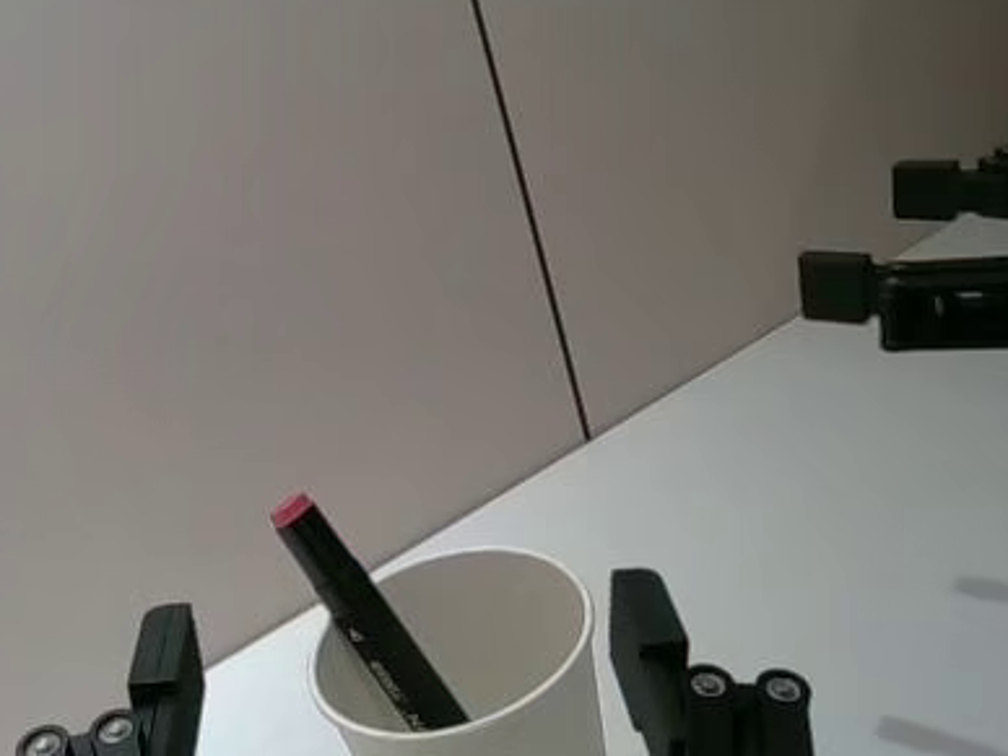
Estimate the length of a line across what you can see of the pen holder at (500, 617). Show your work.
Real size ≈ 7.0 cm
Edges: (352, 752), (596, 689)
Size in pixels = sqrt((596 - 352)^2 + (752 - 689)^2) = 252 px
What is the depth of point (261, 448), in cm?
52.5
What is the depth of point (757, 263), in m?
0.67
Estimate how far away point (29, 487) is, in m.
0.47
